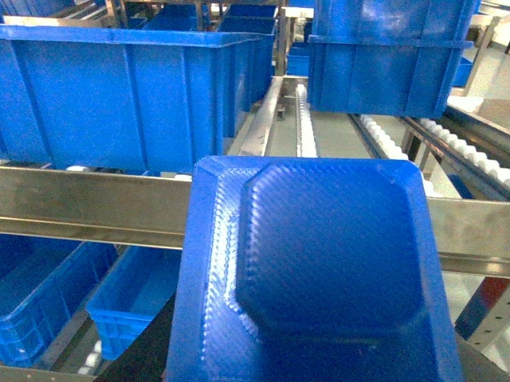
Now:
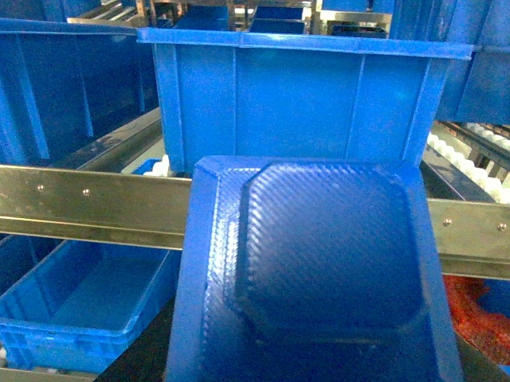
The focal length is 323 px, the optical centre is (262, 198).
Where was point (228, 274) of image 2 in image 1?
moved
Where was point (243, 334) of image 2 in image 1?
moved
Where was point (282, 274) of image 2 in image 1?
moved
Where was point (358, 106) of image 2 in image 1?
[137, 94]
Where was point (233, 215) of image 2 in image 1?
moved
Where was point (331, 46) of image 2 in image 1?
[86, 38]
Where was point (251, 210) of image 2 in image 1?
moved
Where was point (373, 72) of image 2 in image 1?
[139, 61]
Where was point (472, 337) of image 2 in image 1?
hidden
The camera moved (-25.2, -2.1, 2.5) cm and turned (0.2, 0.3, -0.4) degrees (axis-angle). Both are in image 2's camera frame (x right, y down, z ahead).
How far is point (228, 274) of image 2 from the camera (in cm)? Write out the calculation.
Same point in image 1: it moved, so can't triangulate
Estimated depth ≈ 7.0 cm
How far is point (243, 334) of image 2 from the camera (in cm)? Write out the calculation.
Same point in image 1: it moved, so can't triangulate
Estimated depth ≈ 6.5 cm
